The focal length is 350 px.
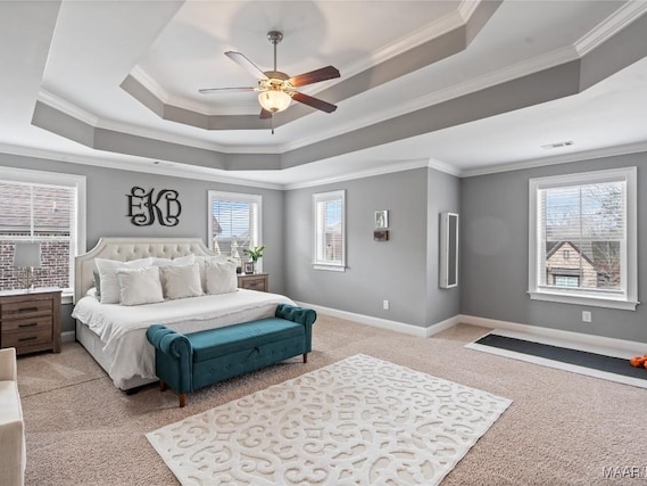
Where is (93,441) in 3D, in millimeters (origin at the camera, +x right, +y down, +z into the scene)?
(-1531, 1316, 2283)

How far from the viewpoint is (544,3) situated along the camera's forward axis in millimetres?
2228

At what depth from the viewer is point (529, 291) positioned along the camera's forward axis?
504 cm

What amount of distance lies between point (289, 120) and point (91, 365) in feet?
11.5

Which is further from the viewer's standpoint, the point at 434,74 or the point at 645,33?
the point at 434,74

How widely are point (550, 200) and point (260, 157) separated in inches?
165

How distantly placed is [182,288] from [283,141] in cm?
252

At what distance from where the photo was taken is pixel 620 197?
4.41 meters

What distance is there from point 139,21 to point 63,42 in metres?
0.74

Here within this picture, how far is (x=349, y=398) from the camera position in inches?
116

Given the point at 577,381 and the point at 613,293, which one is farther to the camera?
the point at 613,293

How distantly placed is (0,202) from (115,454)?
3631 millimetres

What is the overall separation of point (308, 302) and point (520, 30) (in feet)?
16.8

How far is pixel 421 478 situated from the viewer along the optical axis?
200 centimetres

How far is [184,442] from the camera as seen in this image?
228 cm

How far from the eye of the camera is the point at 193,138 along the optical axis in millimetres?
4802

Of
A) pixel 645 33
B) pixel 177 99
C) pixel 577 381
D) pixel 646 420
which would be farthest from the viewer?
pixel 177 99

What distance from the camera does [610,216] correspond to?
14.7 feet

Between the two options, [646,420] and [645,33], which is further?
[646,420]

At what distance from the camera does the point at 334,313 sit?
607cm

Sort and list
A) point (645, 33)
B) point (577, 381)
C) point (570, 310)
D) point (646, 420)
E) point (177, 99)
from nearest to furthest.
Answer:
point (645, 33) → point (646, 420) → point (577, 381) → point (177, 99) → point (570, 310)

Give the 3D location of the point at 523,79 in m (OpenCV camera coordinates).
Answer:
(1.66, -1.37, 2.99)

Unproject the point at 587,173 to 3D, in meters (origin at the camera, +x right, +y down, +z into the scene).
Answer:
(3.33, -0.88, 4.57)
